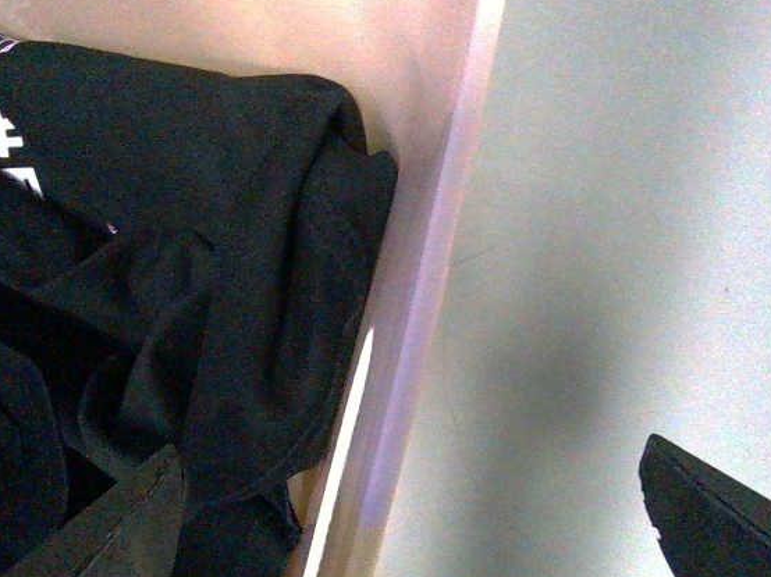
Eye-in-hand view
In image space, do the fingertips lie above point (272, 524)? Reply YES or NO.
YES.

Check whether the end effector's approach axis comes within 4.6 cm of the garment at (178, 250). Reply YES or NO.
NO

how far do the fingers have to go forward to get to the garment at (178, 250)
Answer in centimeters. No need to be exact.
Something like 14 cm.

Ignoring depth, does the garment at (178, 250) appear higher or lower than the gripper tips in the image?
In the image, the garment at (178, 250) appears higher than the gripper tips.

